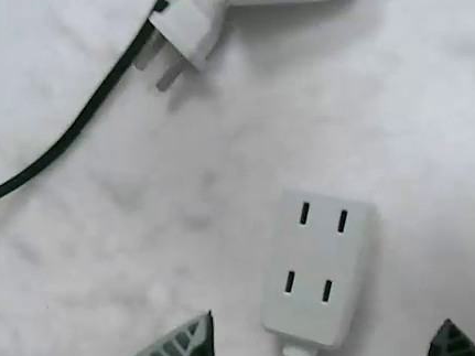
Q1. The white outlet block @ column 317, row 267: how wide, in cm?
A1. ~3.1 centimetres

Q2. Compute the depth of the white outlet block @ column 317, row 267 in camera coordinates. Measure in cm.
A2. ~16.0 centimetres

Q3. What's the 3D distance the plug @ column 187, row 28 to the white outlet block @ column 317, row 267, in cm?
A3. ~9.6 centimetres

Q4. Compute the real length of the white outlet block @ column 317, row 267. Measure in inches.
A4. ~1.9 inches

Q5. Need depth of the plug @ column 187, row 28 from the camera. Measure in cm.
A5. ~17.7 centimetres

